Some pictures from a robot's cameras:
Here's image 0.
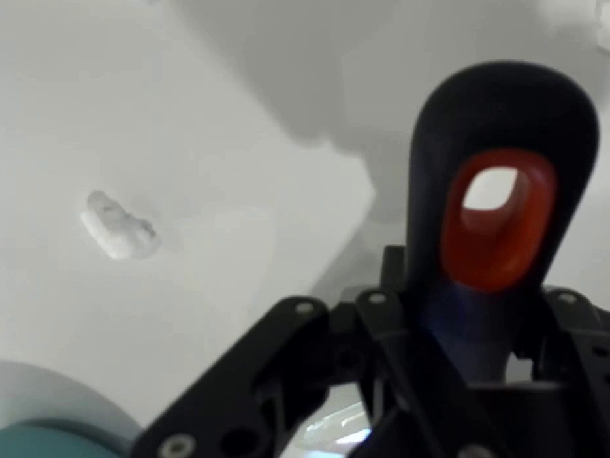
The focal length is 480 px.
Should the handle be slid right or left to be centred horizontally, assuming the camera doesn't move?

Left.

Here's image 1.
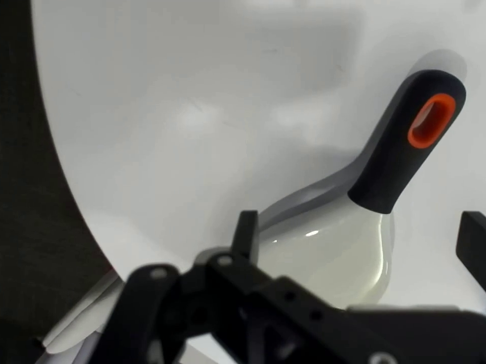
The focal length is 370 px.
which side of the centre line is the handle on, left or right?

Right.

